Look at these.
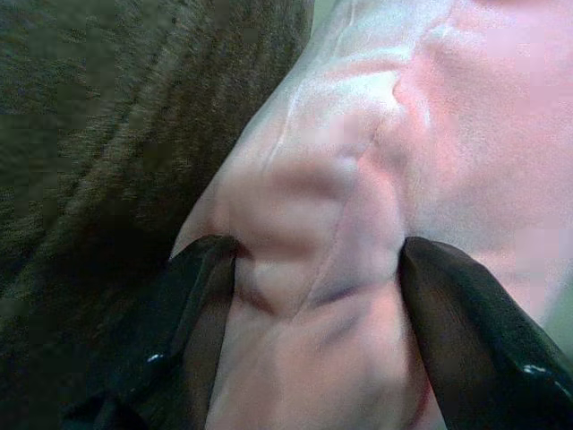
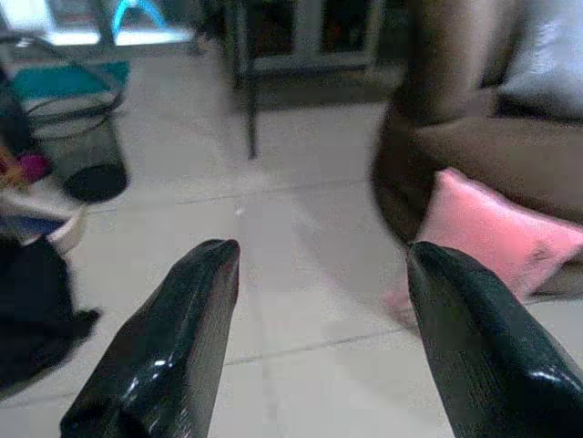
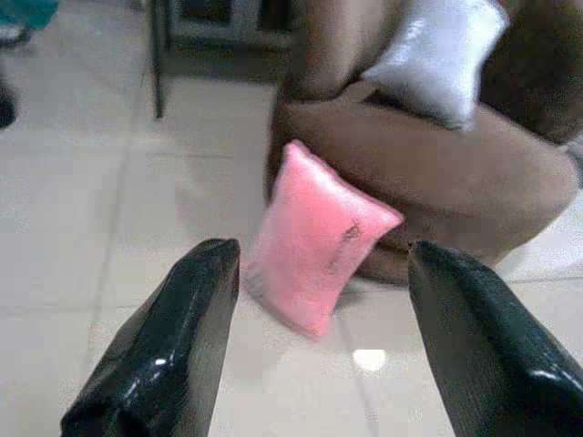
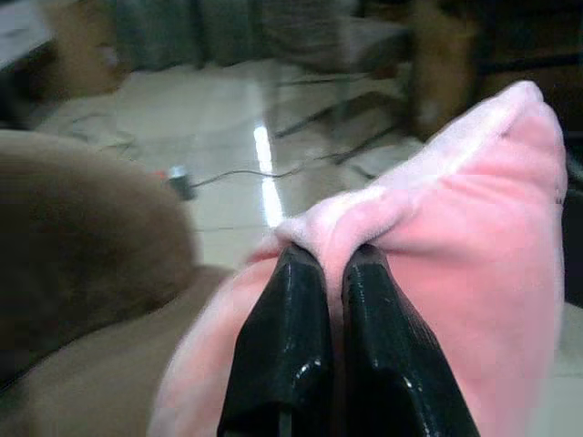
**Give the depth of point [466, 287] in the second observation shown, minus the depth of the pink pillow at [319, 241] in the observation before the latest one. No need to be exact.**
-26 inches.

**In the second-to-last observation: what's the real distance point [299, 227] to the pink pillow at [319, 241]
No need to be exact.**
2 inches.

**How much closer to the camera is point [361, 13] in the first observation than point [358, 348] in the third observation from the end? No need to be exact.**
29 inches.

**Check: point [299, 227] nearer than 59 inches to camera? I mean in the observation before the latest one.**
Yes.

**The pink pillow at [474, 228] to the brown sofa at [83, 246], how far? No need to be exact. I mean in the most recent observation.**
20 inches.

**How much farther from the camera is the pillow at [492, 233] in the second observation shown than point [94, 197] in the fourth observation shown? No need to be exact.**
8 inches.

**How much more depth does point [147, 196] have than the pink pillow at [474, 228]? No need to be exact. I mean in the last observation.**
17 inches.

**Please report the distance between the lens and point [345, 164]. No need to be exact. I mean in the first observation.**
3 inches.

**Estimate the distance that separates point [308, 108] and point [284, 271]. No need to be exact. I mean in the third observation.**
15 inches.

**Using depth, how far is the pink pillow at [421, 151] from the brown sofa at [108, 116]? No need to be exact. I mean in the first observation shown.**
3 inches.

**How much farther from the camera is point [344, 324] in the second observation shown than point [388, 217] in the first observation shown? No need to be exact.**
32 inches.

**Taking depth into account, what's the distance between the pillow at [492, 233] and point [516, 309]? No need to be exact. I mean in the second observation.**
29 inches.

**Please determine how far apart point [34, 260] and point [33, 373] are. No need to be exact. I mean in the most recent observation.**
7 inches.

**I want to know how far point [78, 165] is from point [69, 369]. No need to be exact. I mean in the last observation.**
11 inches.

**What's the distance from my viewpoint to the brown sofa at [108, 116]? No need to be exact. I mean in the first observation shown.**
3 inches.

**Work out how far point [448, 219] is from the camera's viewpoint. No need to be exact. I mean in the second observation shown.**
30 inches.

